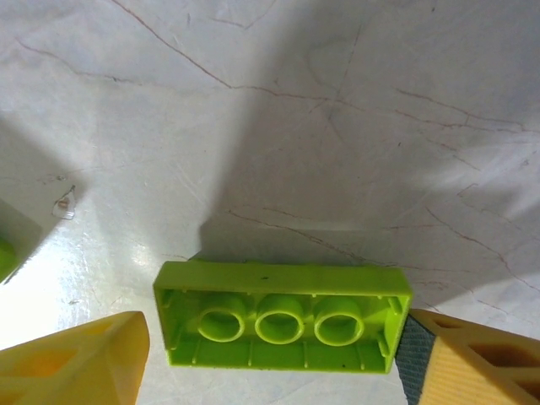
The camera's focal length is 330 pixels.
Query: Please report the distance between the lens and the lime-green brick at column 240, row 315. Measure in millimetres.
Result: 86 millimetres
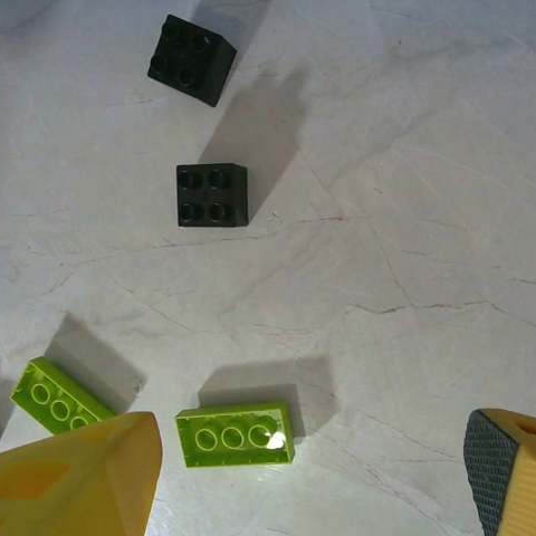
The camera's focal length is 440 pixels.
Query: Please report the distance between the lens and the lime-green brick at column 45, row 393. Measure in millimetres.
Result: 272 millimetres
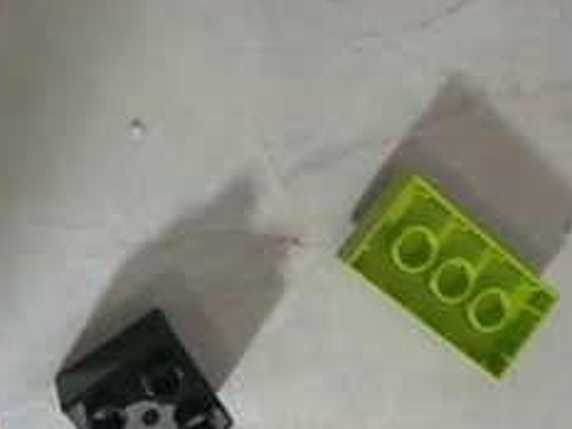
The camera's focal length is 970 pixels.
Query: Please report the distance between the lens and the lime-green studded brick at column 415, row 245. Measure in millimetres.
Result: 273 millimetres
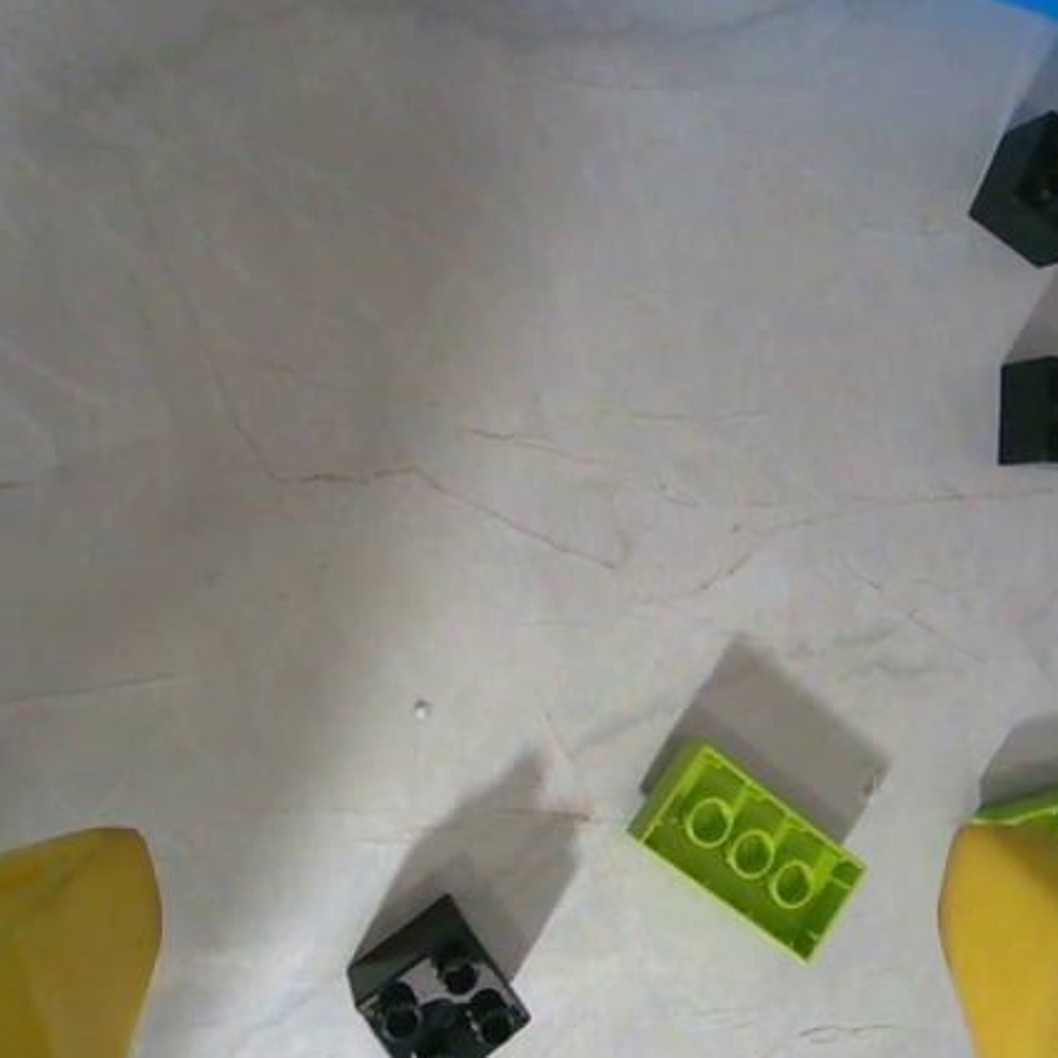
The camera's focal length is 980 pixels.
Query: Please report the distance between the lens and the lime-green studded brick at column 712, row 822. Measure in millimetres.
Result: 264 millimetres
